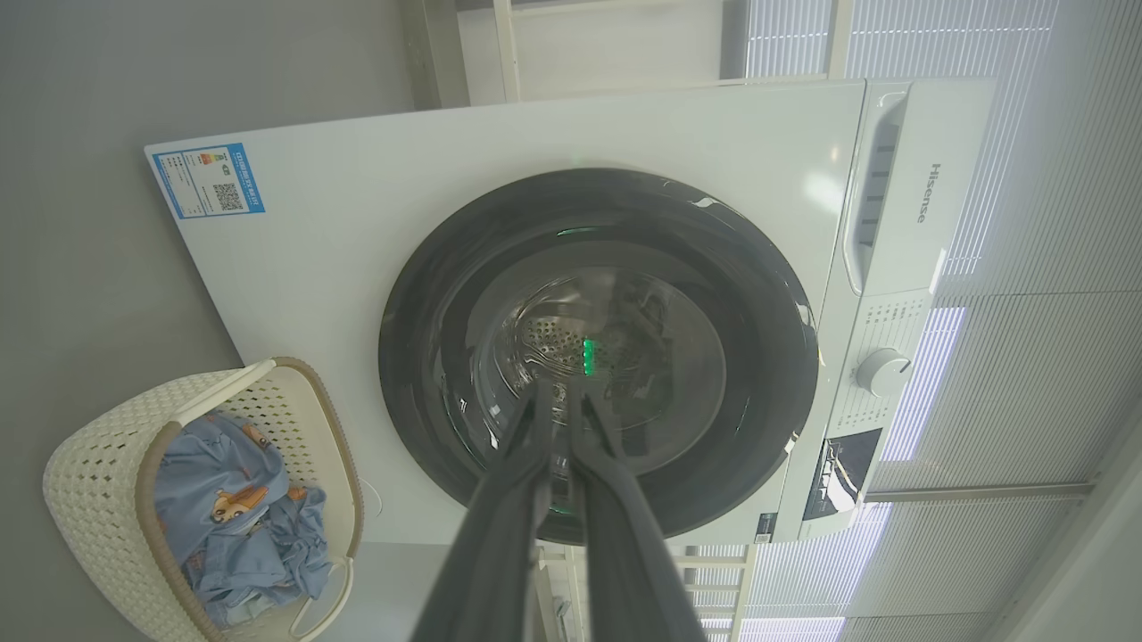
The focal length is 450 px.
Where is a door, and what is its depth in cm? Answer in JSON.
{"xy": [428, 356], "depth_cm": 46.6}
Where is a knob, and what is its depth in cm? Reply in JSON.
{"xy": [882, 370], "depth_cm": 45.4}
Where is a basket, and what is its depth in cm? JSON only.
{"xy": [90, 472], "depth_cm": 31.9}
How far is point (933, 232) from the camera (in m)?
0.401
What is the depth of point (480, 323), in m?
0.473
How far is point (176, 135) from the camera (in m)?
0.461
